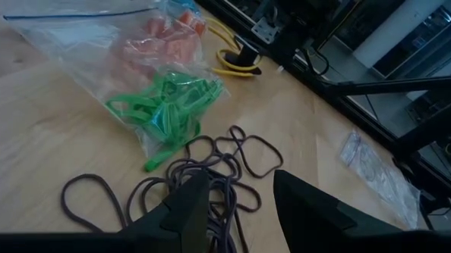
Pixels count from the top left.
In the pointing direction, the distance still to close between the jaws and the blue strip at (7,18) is 13.4 cm.
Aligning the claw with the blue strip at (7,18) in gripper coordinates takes 19.3 cm to the left and 8.1 cm up.
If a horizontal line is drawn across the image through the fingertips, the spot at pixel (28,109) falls above it.
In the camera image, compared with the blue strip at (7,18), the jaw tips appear lower.
